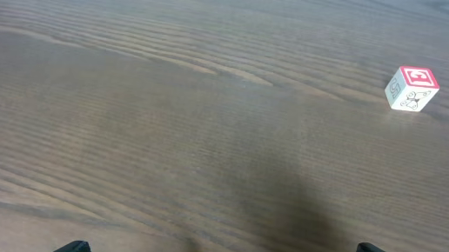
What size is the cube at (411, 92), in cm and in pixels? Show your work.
Physical size ≈ 4.2 cm
Edges: (409, 111), (414, 67)
Apparent size = √((414 - 409)² + (111 - 67)²) = 44 px
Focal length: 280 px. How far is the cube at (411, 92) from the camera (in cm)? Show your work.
Distance from the camera = focal length × physical size / apparent size = 280 × 4.2 / 44 = 26.7 cm
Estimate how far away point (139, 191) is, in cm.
22.1
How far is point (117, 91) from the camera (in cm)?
28.2
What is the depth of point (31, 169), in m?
0.229
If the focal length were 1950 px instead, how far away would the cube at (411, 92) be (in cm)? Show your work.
Distance from the camera = focal length × physical size / apparent size = 1950 × 4.2 / 44 = 186.1 cm
